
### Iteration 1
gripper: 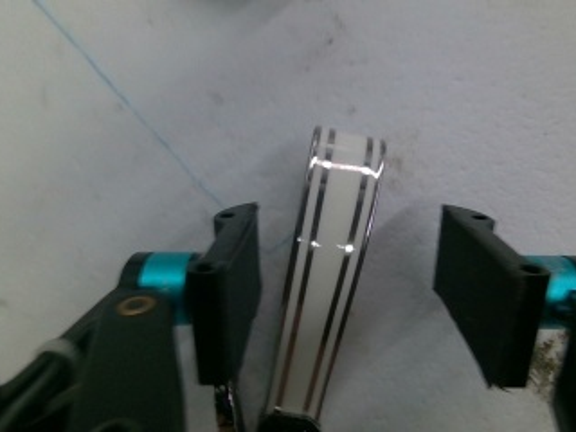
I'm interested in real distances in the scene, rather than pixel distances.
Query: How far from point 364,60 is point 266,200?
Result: The distance is about 5.0 centimetres.

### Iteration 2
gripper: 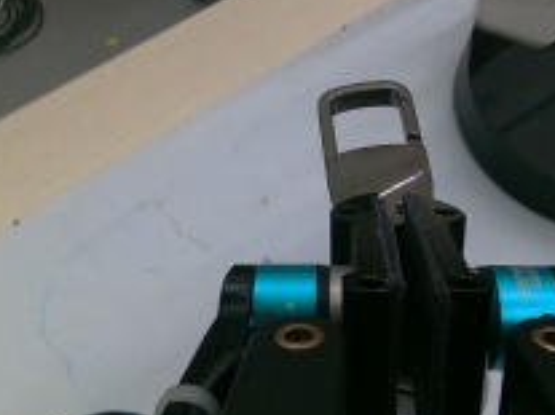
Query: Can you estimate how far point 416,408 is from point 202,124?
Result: That's roughly 23.6 centimetres.
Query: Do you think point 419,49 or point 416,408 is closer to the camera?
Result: point 416,408

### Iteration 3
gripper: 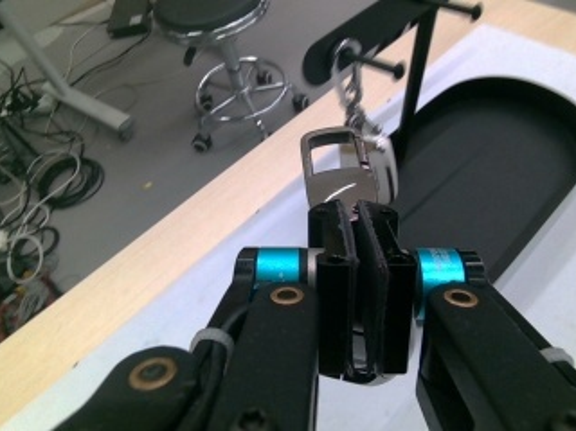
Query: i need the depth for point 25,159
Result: Point 25,159 sits about 143.9 centimetres away.
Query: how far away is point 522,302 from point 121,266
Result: It's about 36.3 centimetres.
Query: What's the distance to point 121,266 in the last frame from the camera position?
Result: It's 39.7 centimetres away.
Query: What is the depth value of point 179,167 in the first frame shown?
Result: Maybe 11.1 centimetres.

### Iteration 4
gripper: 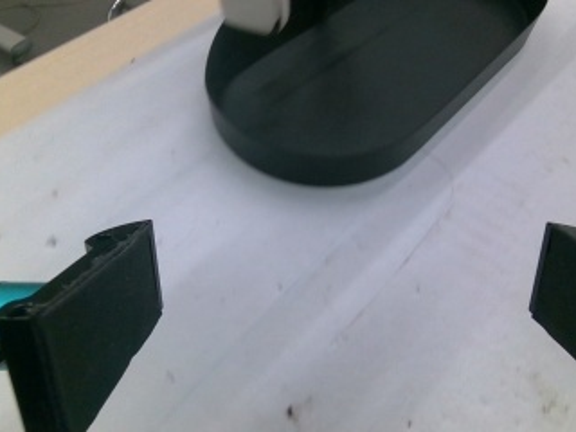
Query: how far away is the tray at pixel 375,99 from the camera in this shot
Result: It's about 26.6 centimetres away.
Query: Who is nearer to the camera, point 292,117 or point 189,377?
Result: That's point 189,377.
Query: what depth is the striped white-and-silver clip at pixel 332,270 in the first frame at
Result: The striped white-and-silver clip at pixel 332,270 in the first frame sits about 8.9 centimetres away.
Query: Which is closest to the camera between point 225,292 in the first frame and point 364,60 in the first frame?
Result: Point 225,292 in the first frame, I think.
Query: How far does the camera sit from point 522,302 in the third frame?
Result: Around 29.1 centimetres.
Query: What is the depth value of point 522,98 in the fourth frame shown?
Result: 26.7 centimetres or so.
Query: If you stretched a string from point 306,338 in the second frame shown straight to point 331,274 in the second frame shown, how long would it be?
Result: Roughly 1.6 centimetres.
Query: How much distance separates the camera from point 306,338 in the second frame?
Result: Maybe 7.2 centimetres.
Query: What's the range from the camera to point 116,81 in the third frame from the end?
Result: Maybe 35.3 centimetres.
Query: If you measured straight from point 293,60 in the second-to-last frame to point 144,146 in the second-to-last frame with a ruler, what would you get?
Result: Roughly 68.7 centimetres in a straight line.
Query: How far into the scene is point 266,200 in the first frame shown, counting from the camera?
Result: Roughly 11.0 centimetres from the viewpoint.
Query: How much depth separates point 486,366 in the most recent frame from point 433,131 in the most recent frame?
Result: 6.4 centimetres, approximately.
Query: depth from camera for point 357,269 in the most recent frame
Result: It's roughly 20.5 centimetres from the lens.
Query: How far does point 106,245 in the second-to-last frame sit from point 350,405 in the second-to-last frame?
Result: It's about 112.3 centimetres.
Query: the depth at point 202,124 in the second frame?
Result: I'd estimate 30.4 centimetres.
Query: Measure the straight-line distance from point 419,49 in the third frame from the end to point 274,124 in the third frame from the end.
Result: Estimated: 9.2 centimetres.
